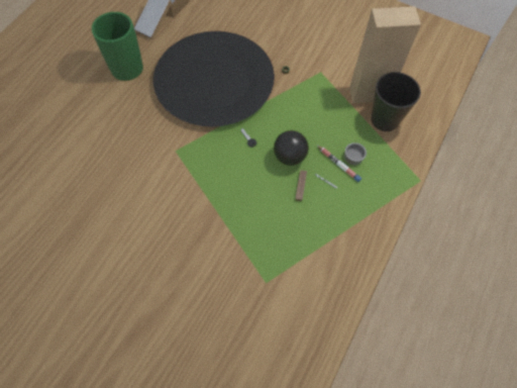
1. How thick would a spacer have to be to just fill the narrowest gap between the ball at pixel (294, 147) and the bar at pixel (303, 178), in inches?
0.5 inches
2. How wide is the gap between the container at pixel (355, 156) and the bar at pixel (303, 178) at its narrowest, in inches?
3.3 inches
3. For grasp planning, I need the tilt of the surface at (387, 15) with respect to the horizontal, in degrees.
0 degrees
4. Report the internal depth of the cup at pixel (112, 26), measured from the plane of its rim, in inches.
4.5 inches
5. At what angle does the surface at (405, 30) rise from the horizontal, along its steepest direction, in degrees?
89 degrees
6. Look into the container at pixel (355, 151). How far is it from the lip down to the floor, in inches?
0.6 inches
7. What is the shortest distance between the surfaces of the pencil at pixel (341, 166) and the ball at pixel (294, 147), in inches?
1.3 inches
